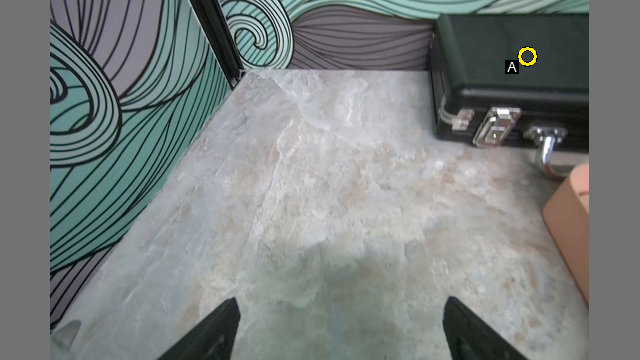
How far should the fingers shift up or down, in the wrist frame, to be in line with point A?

4in up

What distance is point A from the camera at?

9in

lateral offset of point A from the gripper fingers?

8in right

